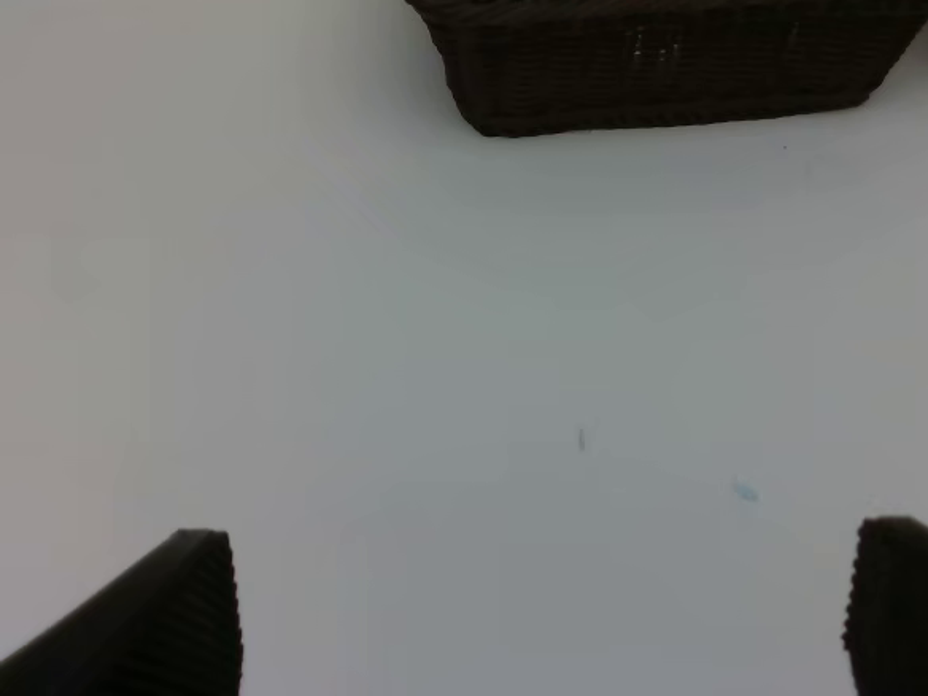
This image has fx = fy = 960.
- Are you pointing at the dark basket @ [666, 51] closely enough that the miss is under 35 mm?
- nope
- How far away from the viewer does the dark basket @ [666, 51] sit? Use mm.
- It's about 347 mm away.
